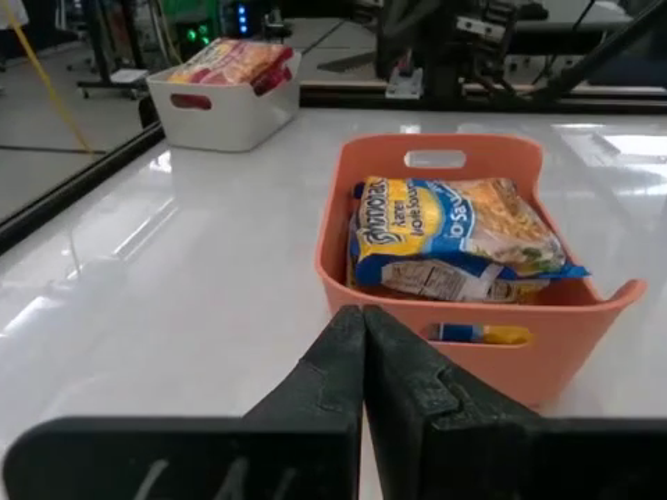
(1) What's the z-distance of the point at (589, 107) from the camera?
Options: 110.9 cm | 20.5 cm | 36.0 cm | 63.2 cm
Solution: 63.2 cm
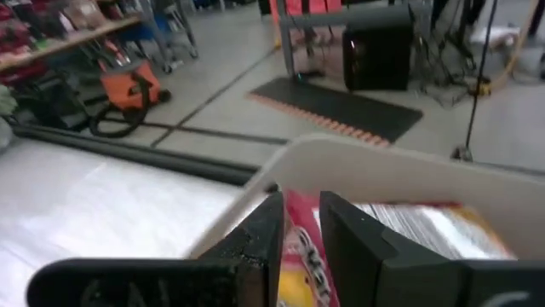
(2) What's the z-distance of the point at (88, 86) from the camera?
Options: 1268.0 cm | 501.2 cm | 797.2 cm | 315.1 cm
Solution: 315.1 cm
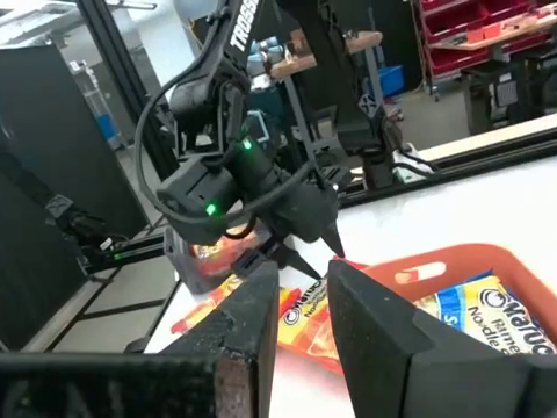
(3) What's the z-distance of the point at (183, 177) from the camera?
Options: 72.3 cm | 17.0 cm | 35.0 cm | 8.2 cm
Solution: 35.0 cm
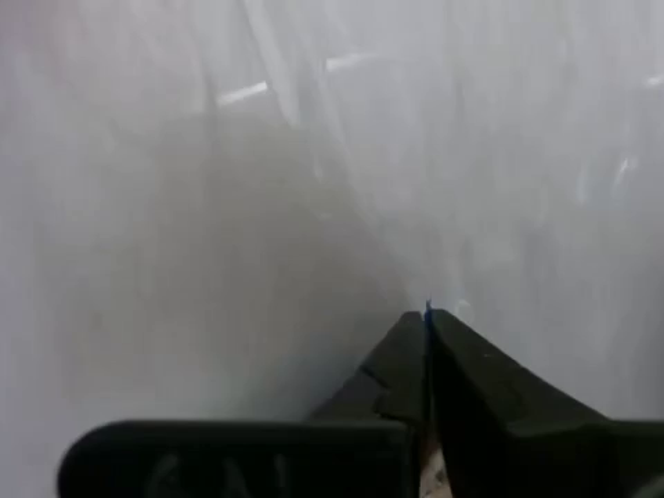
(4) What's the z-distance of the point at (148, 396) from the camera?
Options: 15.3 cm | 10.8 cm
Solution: 10.8 cm
